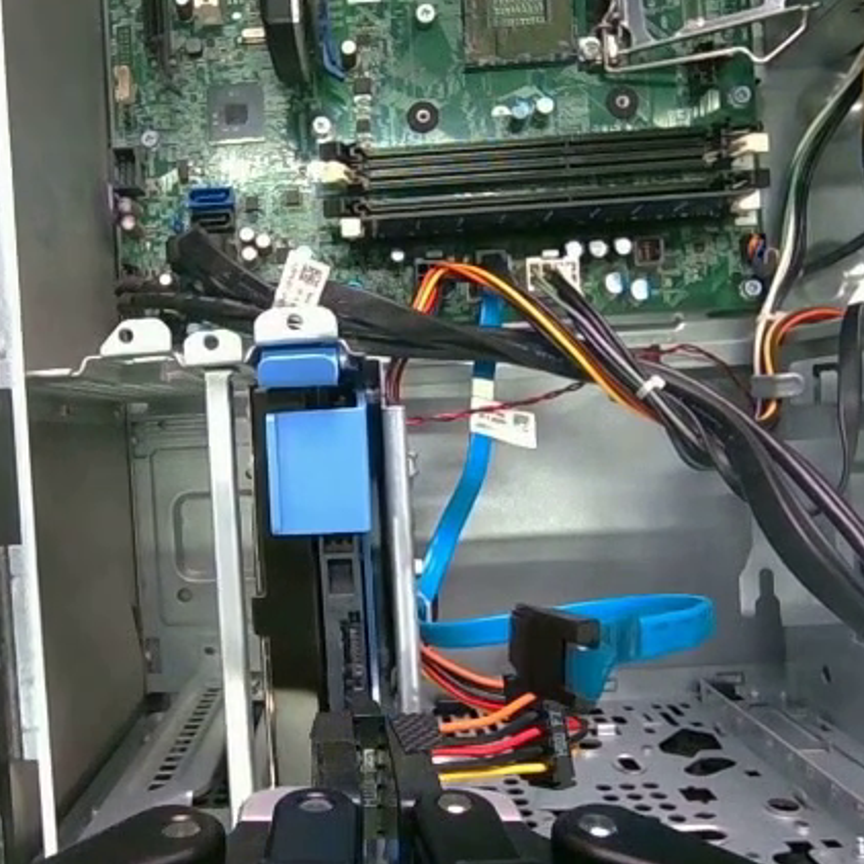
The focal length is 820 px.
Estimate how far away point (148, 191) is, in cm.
31.2
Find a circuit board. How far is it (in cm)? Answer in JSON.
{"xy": [461, 41], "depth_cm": 30.7}
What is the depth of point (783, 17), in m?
0.282
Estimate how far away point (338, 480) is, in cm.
17.2
